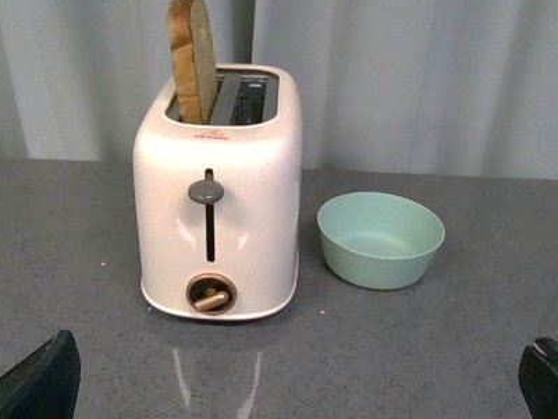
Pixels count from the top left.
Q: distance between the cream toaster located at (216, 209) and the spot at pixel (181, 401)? 13.9 cm or so.
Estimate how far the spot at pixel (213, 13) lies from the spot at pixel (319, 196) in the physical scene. 24.3 cm or so.
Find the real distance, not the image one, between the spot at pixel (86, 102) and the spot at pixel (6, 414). They're about 66.1 cm apart.
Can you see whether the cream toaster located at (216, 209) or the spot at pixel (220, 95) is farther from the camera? I'd go with the spot at pixel (220, 95).
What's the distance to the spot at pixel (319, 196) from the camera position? It's about 68.1 cm away.
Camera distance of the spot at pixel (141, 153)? The camera is 39.2 cm from the spot at pixel (141, 153).
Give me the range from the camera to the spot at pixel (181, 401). 38.7 cm.
